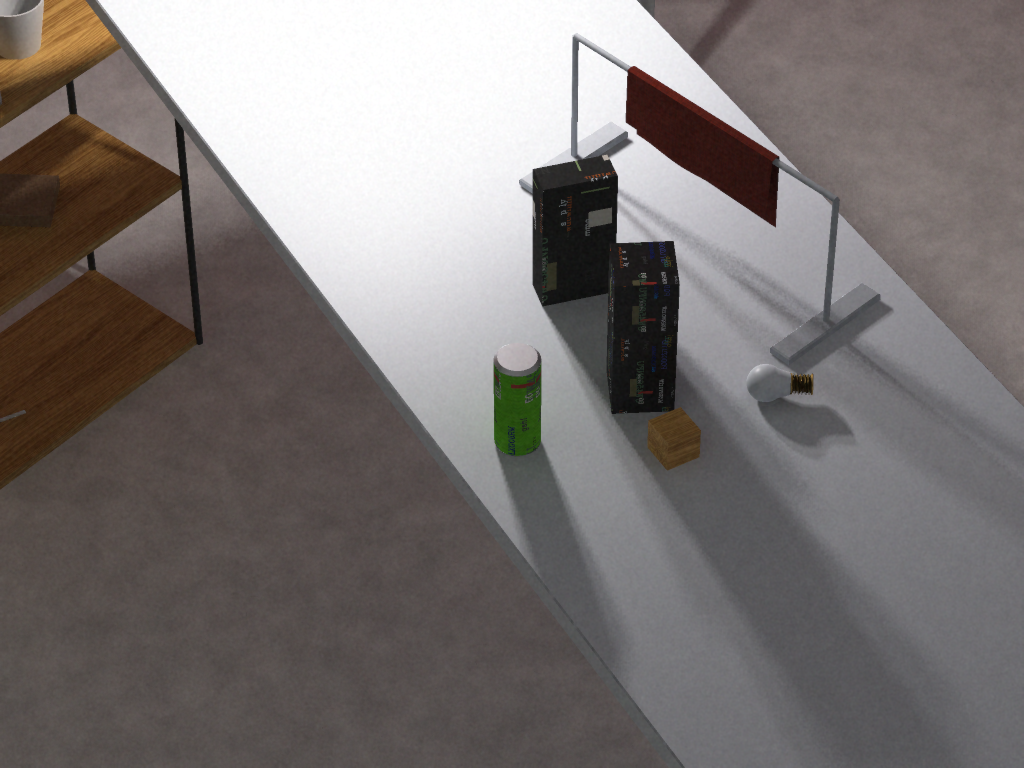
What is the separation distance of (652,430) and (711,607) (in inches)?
9.65

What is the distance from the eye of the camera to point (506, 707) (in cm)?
466.8

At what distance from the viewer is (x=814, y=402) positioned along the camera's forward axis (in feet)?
12.688

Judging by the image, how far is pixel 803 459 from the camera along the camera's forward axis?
12.472 feet

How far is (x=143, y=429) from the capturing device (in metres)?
5.061

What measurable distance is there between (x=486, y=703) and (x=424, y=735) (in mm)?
102

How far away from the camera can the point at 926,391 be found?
3880 mm

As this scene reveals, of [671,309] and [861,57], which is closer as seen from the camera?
[671,309]

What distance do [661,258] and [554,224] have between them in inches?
7.68

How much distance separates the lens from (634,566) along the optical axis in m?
3.685

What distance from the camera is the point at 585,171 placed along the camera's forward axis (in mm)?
3881

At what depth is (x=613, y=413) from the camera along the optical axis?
151.70 inches

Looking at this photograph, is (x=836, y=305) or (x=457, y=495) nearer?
(x=836, y=305)

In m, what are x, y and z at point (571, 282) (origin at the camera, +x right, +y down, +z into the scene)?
(0.070, -0.120, 3.970)

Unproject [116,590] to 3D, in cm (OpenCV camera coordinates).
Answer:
(-56.7, 29.6, 482.7)

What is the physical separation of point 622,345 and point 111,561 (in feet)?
4.363
